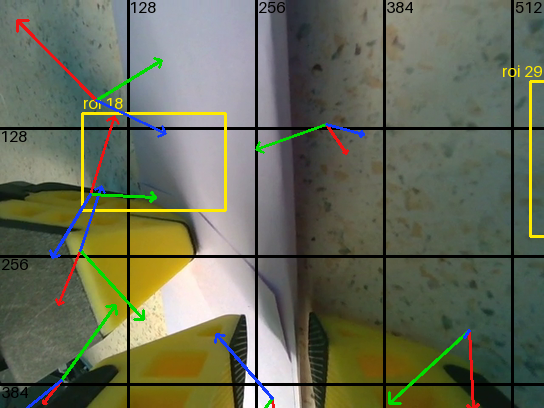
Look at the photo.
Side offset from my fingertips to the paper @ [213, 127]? left 1.9 cm
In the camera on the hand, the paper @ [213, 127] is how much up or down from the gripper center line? up 5.0 cm
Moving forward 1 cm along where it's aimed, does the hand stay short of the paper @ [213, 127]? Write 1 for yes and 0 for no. 1
